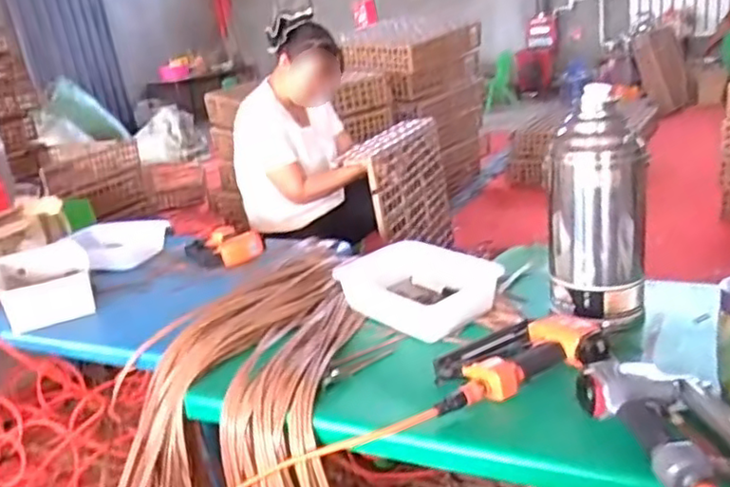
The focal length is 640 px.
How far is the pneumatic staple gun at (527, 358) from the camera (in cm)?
93.7
